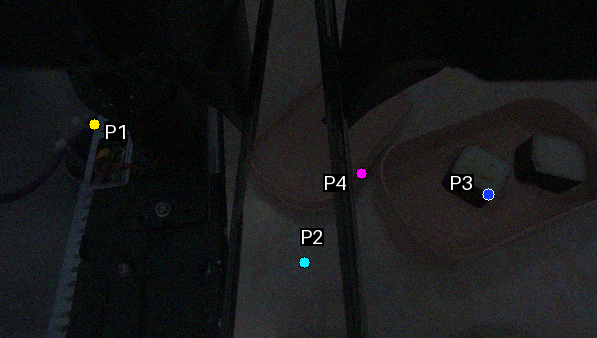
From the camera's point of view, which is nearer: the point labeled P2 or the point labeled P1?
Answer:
The point labeled P2.
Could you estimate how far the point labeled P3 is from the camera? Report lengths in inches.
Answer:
9.5 in.
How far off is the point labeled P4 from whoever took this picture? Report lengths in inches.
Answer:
10.6 in.
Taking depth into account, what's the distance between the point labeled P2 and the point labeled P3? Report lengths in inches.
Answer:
6.2 in.
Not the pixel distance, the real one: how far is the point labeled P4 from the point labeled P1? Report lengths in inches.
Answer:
10.9 in.
